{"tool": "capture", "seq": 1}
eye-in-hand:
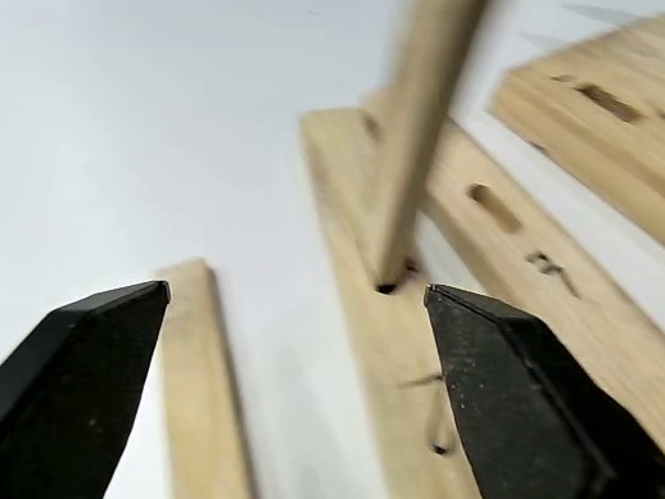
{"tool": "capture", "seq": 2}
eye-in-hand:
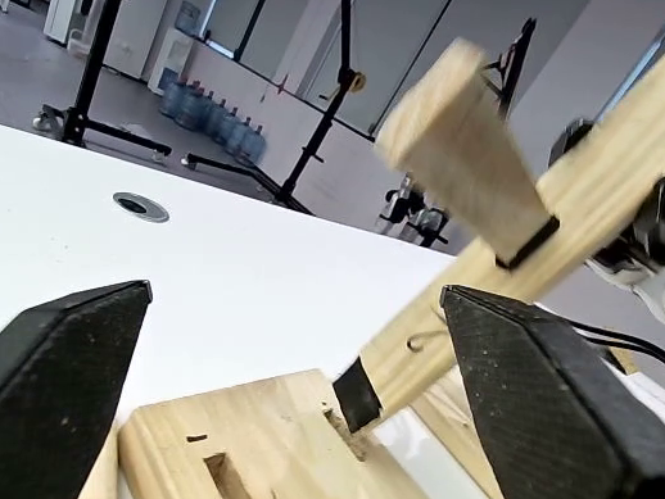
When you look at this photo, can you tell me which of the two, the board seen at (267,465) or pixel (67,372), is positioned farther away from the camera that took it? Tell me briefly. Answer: Probably the board seen at (267,465).
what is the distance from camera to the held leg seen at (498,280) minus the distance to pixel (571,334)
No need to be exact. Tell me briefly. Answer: The held leg seen at (498,280) is farther by 12 centimetres.
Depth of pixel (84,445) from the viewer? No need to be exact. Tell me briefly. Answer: About 7 centimetres from the camera.
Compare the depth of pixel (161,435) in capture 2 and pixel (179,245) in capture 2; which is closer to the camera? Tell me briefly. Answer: Pixel (161,435) in capture 2, by the look of it.
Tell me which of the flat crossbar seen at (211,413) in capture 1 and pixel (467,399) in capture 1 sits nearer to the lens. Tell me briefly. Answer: I'd say pixel (467,399) in capture 1.
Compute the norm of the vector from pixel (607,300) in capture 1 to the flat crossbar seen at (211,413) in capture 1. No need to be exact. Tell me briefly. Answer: approx 16 centimetres
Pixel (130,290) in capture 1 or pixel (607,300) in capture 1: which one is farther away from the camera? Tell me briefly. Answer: That's pixel (607,300) in capture 1.
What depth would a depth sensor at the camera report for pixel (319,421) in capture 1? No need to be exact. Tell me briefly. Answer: Close to 15 centimetres.
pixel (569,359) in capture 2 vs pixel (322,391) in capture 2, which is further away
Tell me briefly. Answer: Looks like pixel (322,391) in capture 2.
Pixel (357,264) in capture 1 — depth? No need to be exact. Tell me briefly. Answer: That's 17 centimetres.
